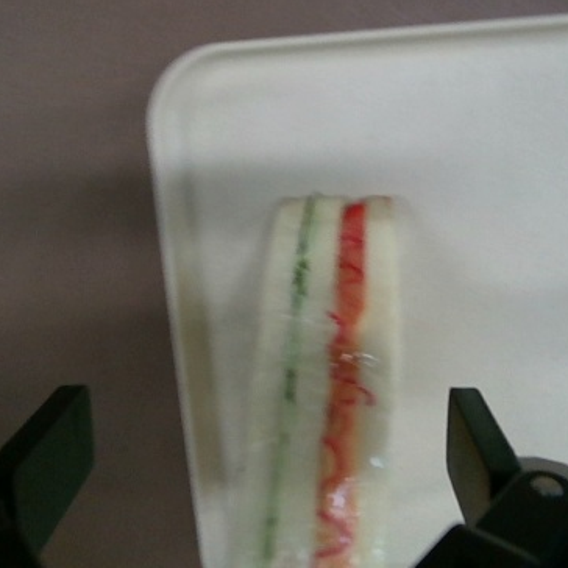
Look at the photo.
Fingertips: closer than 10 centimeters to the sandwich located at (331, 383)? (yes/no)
yes
